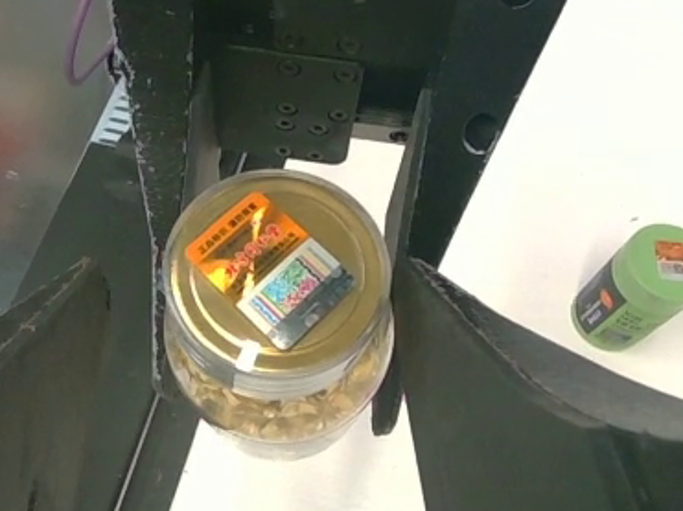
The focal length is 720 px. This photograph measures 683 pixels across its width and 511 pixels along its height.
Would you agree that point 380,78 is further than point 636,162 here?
No

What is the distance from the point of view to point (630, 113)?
607mm

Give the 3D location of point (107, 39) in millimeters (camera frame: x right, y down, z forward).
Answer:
(-212, -196, 620)

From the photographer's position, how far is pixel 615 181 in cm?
58.2

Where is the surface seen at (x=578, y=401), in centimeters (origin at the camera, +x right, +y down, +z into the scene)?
(2.5, 1.5, 8.2)

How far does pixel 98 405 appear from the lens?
496 millimetres

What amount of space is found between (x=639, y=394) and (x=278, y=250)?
0.062 metres

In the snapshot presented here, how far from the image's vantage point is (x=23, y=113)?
58.6cm

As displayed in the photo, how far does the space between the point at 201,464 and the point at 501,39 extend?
40.7 centimetres

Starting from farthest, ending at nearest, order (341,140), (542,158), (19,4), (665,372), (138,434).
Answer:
(19,4) > (542,158) > (665,372) > (138,434) > (341,140)

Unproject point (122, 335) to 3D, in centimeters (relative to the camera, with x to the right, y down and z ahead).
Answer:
(-16.0, 5.8, 51.4)

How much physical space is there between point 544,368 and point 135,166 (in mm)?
515

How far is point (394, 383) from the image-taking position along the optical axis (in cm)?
17.9

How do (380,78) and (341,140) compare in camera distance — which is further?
(341,140)

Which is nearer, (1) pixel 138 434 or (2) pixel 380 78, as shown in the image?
(2) pixel 380 78

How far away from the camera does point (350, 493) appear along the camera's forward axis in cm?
48.5

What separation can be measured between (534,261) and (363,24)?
412mm

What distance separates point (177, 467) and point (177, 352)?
0.373 metres

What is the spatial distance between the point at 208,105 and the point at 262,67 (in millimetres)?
17

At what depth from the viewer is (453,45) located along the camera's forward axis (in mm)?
148

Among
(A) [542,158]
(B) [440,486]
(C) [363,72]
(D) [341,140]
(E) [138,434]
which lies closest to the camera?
(B) [440,486]

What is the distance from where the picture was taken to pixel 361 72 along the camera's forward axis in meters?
0.184

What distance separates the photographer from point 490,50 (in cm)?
14.9
